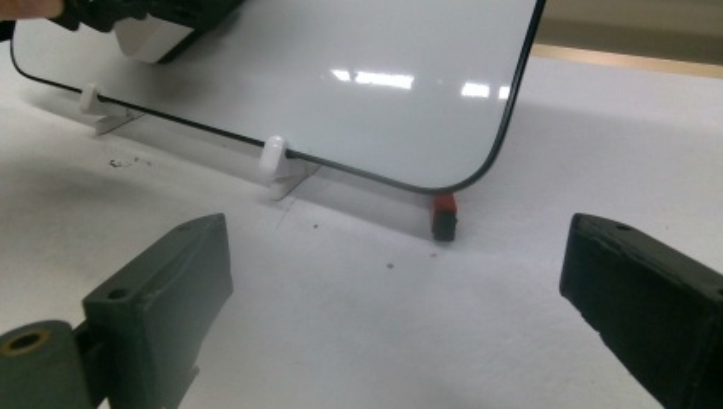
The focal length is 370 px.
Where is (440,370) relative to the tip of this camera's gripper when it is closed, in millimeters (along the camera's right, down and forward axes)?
(21, 53, 25)

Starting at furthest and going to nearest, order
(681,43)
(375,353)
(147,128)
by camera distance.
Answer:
(681,43)
(147,128)
(375,353)

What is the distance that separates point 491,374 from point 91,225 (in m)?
0.21

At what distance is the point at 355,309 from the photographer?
15.7 cm

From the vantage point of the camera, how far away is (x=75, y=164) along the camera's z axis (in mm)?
245

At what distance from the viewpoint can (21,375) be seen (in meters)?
0.05

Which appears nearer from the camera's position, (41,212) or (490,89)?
(490,89)

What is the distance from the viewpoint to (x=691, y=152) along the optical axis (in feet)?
0.75

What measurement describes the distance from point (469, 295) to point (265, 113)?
14.2 centimetres

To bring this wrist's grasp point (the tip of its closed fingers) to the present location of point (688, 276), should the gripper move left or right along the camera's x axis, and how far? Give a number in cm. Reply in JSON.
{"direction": "right", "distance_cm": 5.0}

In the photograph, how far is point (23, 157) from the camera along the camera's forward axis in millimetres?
255

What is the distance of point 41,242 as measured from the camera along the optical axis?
193mm

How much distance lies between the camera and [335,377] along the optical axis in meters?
0.14

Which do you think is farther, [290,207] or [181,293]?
[290,207]

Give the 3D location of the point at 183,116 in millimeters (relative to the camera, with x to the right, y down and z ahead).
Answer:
(-110, -55, 229)

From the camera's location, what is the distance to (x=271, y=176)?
196mm

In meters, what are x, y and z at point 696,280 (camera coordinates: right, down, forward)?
(0.059, 0.013, 0.065)

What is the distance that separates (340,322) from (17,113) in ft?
1.11

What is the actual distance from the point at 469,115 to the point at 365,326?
4.02 inches

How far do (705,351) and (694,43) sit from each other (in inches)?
29.76

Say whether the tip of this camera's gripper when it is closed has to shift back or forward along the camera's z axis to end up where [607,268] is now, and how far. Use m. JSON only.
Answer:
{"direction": "back", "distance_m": 0.033}

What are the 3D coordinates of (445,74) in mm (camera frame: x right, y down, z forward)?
(39, -60, 169)

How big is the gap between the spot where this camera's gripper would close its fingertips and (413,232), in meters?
0.08

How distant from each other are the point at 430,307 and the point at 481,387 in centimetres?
3.6

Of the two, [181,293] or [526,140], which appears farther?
[526,140]

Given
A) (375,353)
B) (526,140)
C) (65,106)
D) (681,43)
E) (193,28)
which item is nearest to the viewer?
(375,353)

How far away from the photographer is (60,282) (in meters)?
0.17
